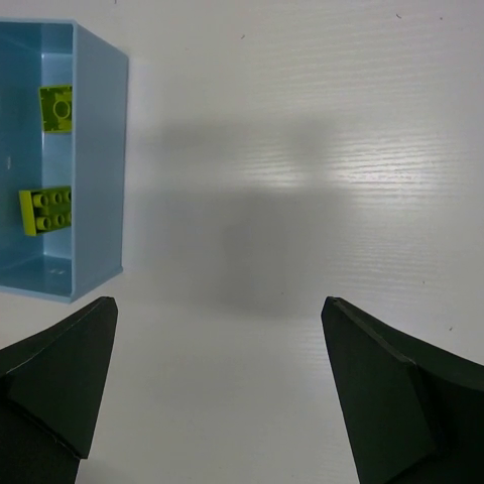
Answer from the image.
> How far in front of the end effector tip, along its axis, is the yellow-green lego @ (44, 206)?
That'd be 125 mm.
> From the wrist camera view, is the yellow-green lego @ (44, 206) on the gripper's left side?
yes
> Under 500 mm from my fingertips to the light blue bin @ (13, 55)?
yes
